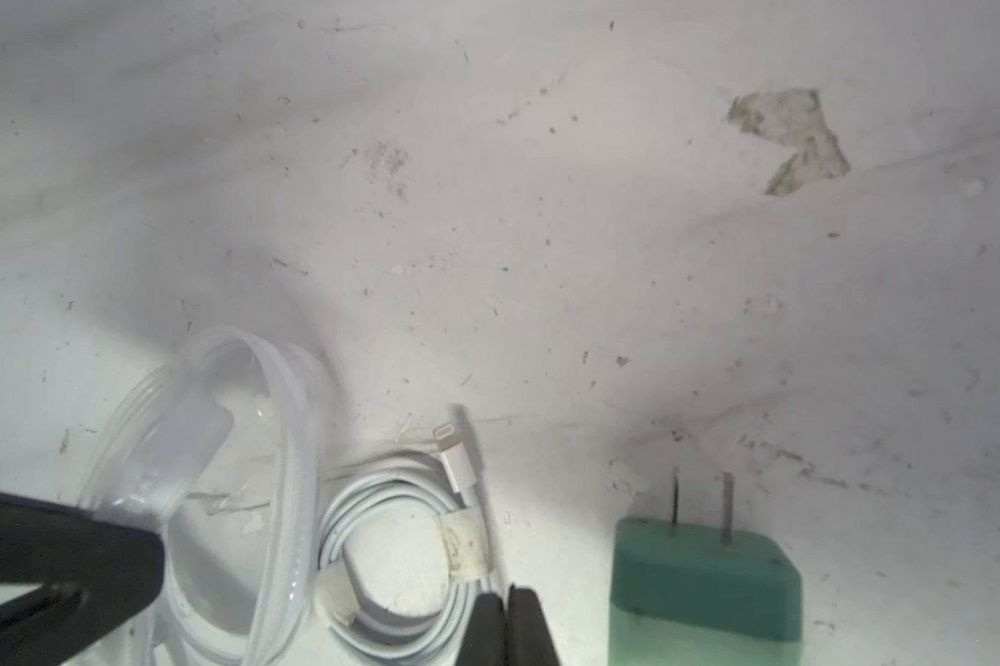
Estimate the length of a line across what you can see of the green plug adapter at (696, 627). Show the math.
Actual size: about 4.0 cm
Edge pixels: (610, 624), (800, 632)
Size in the image = sqrt((800 - 610)^2 + (632 - 624)^2) = 190 px
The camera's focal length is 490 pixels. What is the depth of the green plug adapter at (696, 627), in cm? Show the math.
Distance from the camera = focal length * actual size / size in the image = 490 * 4.0 / 190 = 10.3 cm
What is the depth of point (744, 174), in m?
0.137
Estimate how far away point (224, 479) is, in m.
0.176
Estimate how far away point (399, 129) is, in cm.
16.5
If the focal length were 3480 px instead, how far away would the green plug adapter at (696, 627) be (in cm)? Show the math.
Distance from the camera = focal length * actual size / size in the image = 3480 * 4.0 / 190 = 73.3 cm
